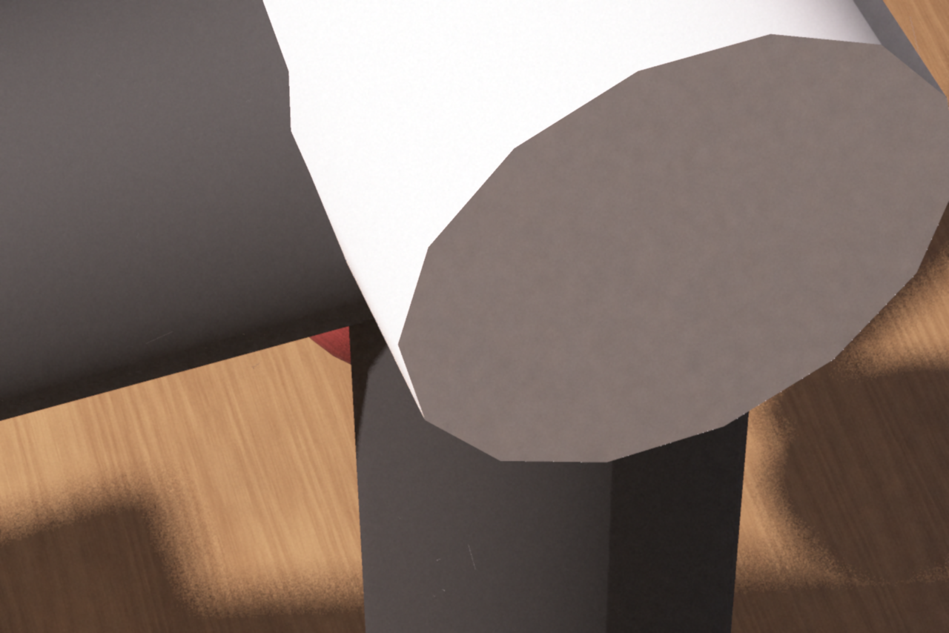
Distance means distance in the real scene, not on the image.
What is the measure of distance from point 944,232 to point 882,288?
2.023 feet

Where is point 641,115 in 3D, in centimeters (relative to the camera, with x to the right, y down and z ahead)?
(2.4, -2.9, 53.0)

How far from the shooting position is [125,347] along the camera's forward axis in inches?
24.29

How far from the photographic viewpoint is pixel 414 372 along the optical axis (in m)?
0.555

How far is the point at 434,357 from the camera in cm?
55.4

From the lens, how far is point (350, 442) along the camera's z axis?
113.7cm

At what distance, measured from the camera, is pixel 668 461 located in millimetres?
629

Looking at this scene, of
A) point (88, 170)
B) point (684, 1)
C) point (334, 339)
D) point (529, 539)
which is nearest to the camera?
point (684, 1)

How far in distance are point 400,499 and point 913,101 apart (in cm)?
14.2

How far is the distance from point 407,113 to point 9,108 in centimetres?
9.3

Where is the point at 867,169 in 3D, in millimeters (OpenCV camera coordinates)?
(61, -23, 561)

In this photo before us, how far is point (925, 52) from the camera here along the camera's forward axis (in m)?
1.248

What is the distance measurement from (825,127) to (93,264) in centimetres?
12.9

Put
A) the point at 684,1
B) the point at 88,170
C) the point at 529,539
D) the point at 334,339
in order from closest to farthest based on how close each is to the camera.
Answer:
1. the point at 684,1
2. the point at 88,170
3. the point at 529,539
4. the point at 334,339

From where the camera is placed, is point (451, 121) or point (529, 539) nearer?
point (451, 121)

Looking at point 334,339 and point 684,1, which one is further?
point 334,339

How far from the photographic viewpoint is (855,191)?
56.4cm

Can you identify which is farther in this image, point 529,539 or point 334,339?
point 334,339

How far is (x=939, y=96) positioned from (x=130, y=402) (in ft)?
2.041

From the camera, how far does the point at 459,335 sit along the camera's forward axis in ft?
1.811

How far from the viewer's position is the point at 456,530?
0.642m

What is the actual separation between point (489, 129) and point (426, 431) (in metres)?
0.107

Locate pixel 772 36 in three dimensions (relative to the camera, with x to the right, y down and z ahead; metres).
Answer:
(0.043, -0.041, 0.528)
